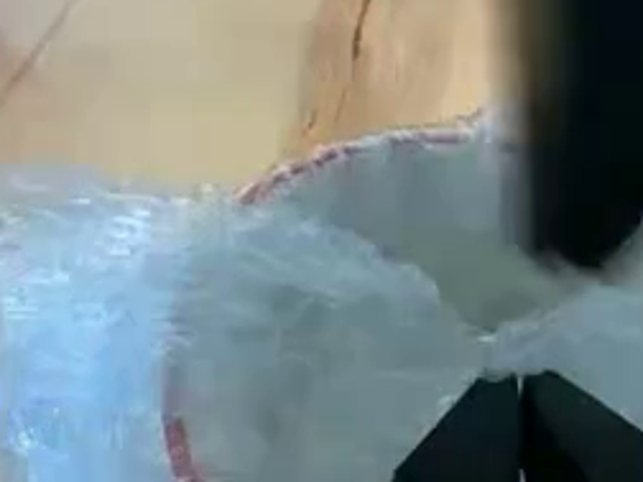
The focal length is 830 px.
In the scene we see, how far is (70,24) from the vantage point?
30.7 centimetres

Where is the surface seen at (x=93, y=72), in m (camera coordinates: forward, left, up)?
(0.294, 0.076, 0.057)

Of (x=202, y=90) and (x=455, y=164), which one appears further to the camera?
(x=202, y=90)

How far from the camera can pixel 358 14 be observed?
0.330 m

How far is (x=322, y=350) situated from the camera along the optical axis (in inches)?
4.87

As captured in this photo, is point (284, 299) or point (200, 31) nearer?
point (284, 299)

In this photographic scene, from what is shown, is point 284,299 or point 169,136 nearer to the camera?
point 284,299

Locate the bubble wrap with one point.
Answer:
[233,396]

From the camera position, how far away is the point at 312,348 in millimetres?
124

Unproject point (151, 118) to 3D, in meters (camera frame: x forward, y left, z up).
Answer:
(0.284, 0.054, 0.040)

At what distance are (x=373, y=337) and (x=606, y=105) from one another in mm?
60

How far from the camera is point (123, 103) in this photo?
0.286 meters

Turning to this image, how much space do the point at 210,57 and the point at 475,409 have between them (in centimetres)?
23.9

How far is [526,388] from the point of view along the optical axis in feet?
0.315

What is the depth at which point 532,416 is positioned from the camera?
0.089 metres

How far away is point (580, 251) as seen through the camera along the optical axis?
0.084 meters

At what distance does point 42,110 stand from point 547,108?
0.756 ft

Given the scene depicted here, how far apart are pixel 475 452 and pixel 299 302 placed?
2.11 inches
